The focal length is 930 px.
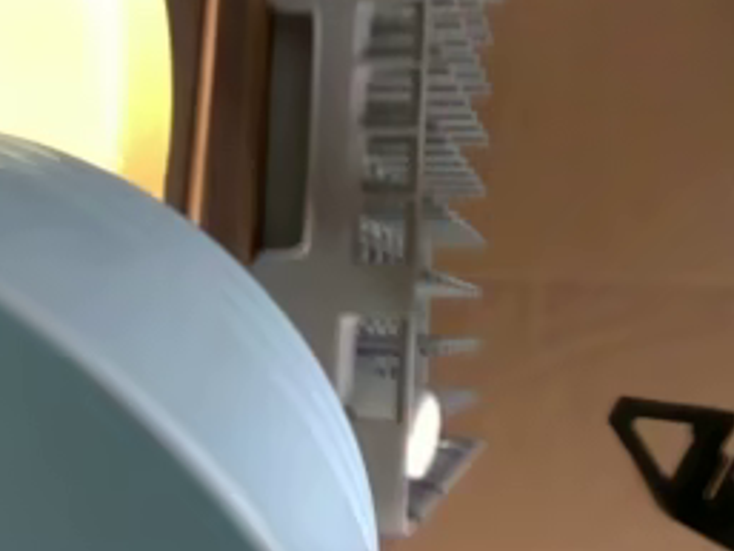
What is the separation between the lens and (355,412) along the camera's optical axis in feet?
1.814

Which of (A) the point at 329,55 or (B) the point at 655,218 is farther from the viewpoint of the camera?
(B) the point at 655,218

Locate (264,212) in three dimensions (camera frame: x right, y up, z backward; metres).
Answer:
(-0.063, 0.038, -0.571)

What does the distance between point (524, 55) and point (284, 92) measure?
0.559 m

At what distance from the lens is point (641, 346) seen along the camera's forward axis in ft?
3.342

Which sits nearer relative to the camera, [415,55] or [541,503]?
[415,55]

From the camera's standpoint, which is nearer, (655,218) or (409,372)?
(409,372)

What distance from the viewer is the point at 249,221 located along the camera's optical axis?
0.560 m

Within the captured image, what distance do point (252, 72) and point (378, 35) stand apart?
0.255ft

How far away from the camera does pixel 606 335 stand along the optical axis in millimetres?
1028

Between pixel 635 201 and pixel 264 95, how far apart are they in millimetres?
577

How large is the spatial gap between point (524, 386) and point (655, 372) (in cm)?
14.4

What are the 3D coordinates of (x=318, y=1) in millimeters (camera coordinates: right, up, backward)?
(-29, 164, -566)

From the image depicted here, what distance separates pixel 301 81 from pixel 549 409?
0.596 m

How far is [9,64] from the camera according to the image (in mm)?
313

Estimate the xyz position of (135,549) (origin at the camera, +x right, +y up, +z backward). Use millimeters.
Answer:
(-31, -37, -123)

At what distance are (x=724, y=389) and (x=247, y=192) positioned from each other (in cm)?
65.8

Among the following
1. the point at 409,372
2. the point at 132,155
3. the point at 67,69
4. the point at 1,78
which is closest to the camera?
the point at 1,78

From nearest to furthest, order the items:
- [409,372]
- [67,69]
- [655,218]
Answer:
[67,69], [409,372], [655,218]

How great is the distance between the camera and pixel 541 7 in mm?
1061

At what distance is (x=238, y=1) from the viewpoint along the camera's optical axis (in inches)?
20.11

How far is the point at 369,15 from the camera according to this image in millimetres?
561

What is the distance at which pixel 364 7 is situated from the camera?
561mm
